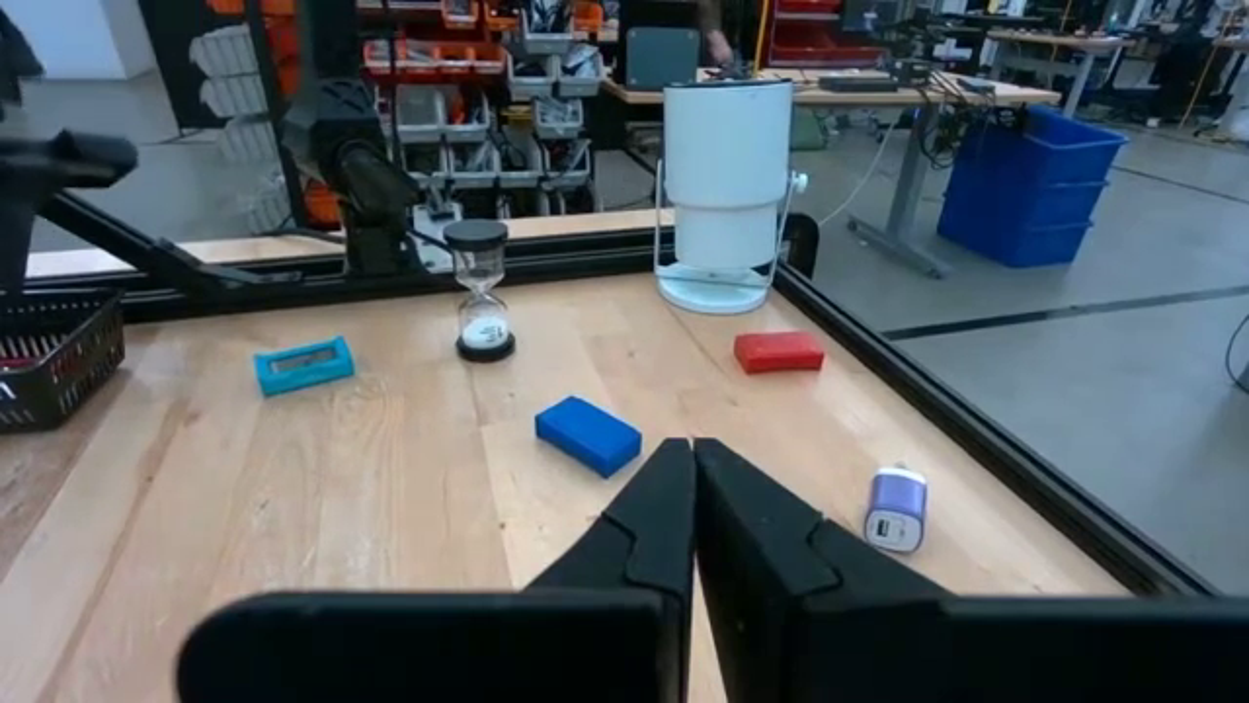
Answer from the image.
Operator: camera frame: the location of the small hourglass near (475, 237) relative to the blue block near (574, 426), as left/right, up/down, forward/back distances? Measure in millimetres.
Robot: 75 mm to the left, then 128 mm up, then 50 mm forward
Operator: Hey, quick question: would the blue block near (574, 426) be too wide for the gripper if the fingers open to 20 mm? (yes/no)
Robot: Yes
